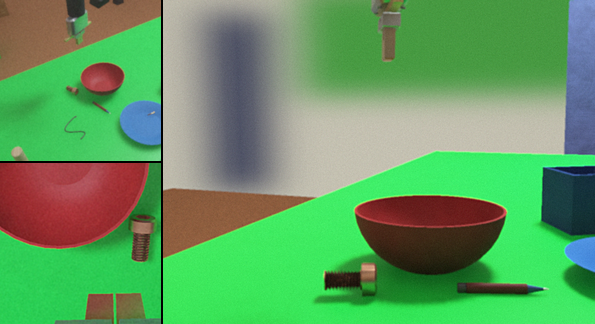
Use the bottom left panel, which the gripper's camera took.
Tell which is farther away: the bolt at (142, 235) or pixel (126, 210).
The bolt at (142, 235).
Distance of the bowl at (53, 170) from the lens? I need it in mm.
About 360mm.
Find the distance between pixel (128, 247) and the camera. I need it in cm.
About 38.9cm.
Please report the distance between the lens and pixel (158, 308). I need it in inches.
About 16.3in.
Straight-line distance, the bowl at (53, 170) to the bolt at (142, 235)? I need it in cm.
About 11.7cm.
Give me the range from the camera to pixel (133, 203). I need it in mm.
About 307mm.
